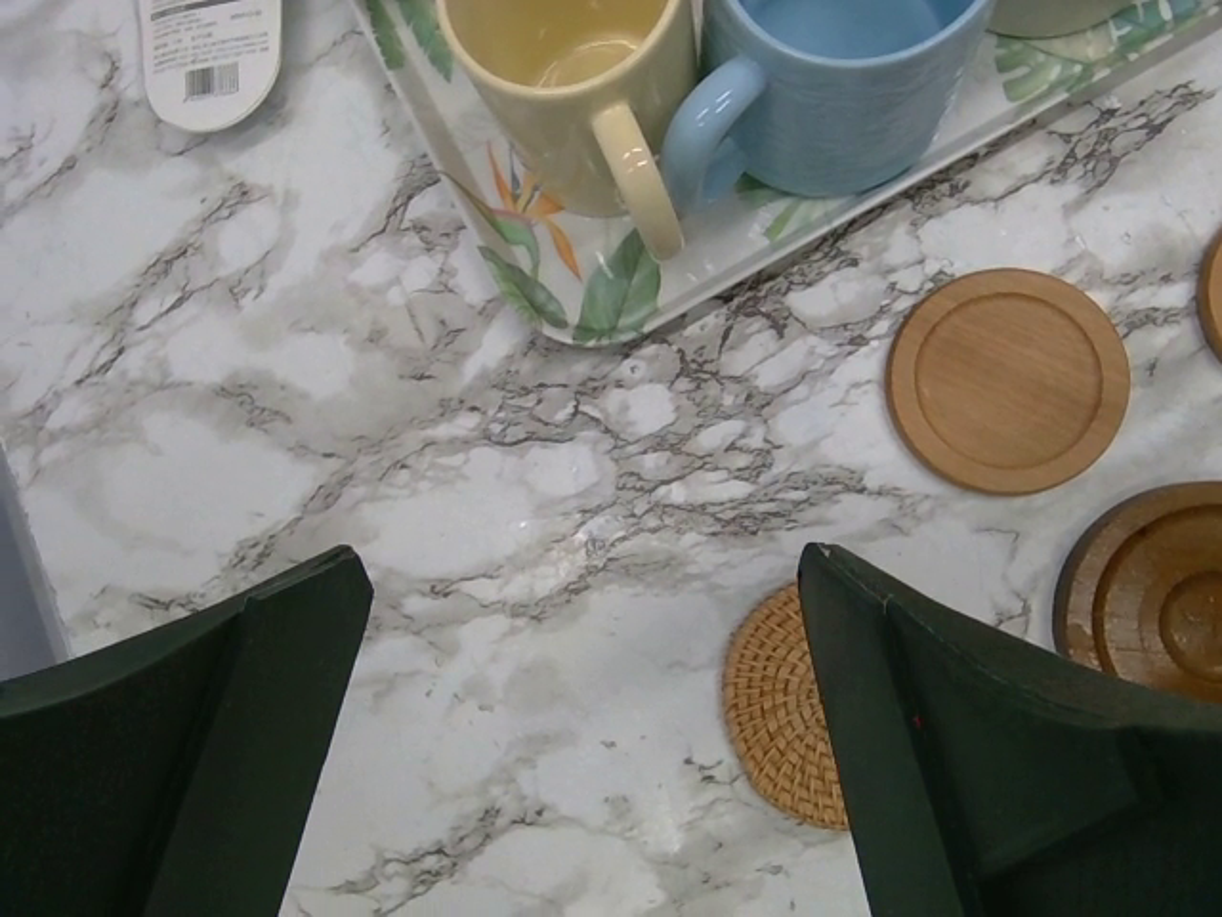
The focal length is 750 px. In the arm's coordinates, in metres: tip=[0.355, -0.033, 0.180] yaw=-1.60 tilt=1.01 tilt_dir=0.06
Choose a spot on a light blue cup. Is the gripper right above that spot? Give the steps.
Light blue cup: at (841, 86)
Spot straight below the gripper: (656, 564)
Gap right in the image ≈ 0.069 m
Gap up in the image ≈ 0.148 m
Image right, in the arm's axes = (cos(yaw), sin(yaw)) = (cos(-1.60), sin(-1.60)) = (-0.029, -1.000)
Image up, in the arm's axes = (-sin(yaw), cos(yaw)) = (1.000, -0.029)
Move = gap right × image right + gap up × image up = 0.069 × (-0.029, -1.000) + 0.148 × (1.000, -0.029) = (0.146, -0.073) m
Goal = tip + move = (0.355, -0.033) + (0.146, -0.073) = (0.501, -0.106) m
Length of the move = √(0.146² + (-0.073)²) = 0.163 m
Lined up (within 0.02 m)? 0.163 ≥ 0.02, so no
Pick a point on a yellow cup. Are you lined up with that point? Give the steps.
Yellow cup: at (573, 96)
Spot straight below the gripper: (656, 564)
Gap right in the image ≈ -0.014 m
Gap up in the image ≈ 0.144 m
Image right, in the arm's axes = (cos(yaw), sin(yaw)) = (cos(-1.60), sin(-1.60)) = (-0.029, -1.000)
Image up, in the arm's axes = (-sin(yaw), cos(yaw)) = (1.000, -0.029)
Move = gap right × image right + gap up × image up = -0.014 × (-0.029, -1.000) + 0.144 × (1.000, -0.029) = (0.144, 0.010) m
Goal = tip + move = (0.355, -0.033) + (0.144, 0.010) = (0.499, -0.023) m
Length of the move = √(0.144² + 0.010²) = 0.144 m
Lined up (within 0.02 m)? 0.144 ≥ 0.02, so no
